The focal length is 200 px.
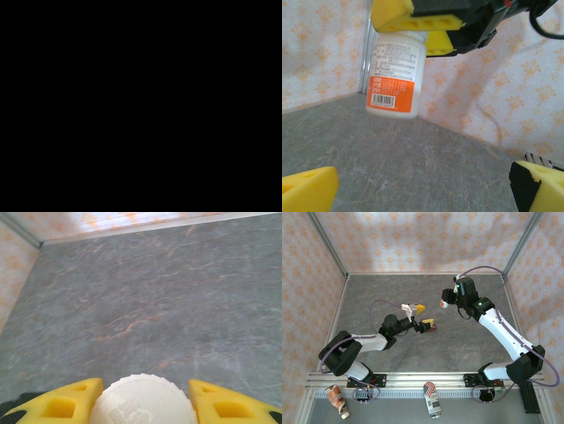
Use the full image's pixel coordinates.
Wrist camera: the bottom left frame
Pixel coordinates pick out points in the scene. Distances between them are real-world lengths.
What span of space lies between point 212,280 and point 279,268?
0.12m

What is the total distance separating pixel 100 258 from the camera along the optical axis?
57.4 centimetres

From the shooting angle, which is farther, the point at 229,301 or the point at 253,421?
the point at 229,301

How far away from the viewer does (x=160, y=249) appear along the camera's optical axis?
1.624 ft

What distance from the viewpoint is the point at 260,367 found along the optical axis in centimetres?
31.5

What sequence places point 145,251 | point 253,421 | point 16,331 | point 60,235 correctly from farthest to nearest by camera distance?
point 60,235, point 16,331, point 145,251, point 253,421

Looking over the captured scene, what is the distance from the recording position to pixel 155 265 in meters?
0.48

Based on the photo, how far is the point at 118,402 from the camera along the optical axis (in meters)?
0.08

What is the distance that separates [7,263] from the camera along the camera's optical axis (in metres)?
0.71

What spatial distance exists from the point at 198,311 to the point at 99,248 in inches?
14.34

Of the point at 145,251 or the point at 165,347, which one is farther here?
the point at 145,251

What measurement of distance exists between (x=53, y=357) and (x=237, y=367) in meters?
0.41

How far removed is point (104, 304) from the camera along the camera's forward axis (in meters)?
0.50

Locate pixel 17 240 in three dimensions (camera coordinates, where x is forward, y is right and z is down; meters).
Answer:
(0.729, -0.443, -0.279)

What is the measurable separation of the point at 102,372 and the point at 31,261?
1.929ft

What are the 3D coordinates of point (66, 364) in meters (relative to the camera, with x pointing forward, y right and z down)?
(0.481, -0.174, 0.107)

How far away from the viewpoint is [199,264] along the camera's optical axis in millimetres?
433

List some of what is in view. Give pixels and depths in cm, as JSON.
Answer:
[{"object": "ribbed cap", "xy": [144, 413], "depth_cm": 7.5}]
